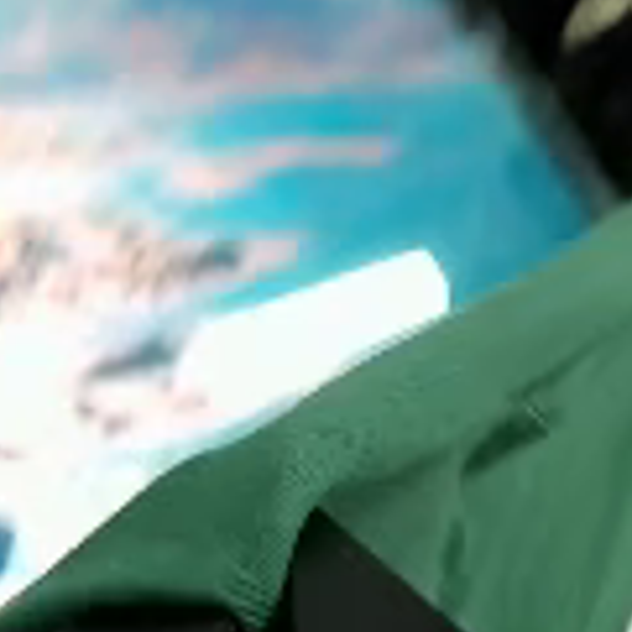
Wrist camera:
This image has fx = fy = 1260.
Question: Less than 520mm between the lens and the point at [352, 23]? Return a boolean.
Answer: False

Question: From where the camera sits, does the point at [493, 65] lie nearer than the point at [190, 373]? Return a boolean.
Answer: False

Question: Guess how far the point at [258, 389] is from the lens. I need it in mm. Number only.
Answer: 811

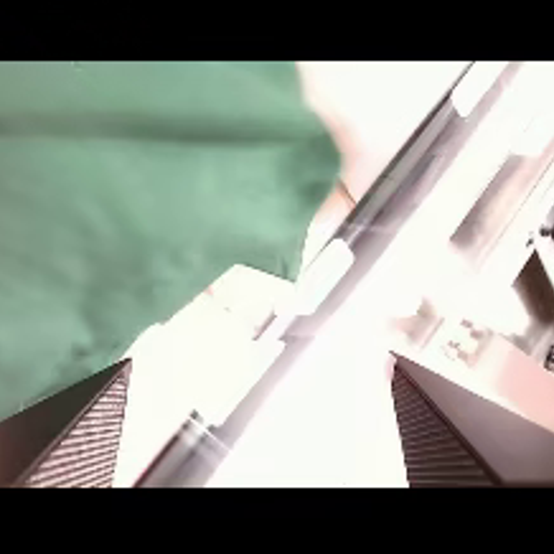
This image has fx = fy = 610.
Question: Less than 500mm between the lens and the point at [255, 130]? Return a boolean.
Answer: True

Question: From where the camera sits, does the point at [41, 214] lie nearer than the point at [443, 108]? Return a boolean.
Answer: True

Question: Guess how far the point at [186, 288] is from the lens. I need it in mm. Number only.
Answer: 331

